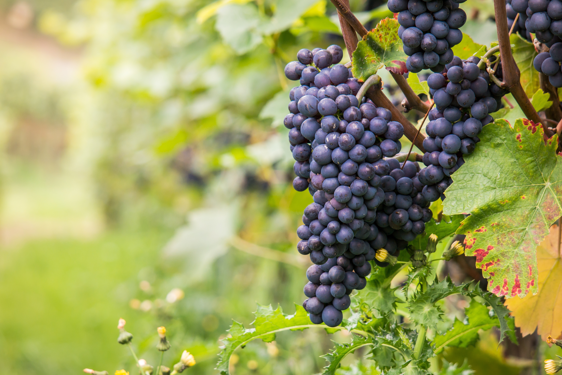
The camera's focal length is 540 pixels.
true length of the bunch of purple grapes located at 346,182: 0.195 meters
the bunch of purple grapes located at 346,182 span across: 0.089 meters
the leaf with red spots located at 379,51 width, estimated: 0.049 meters
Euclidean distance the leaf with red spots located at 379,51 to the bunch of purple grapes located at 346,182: 0.102 meters
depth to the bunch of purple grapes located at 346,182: 0.367 meters
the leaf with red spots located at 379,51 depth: 0.392 meters
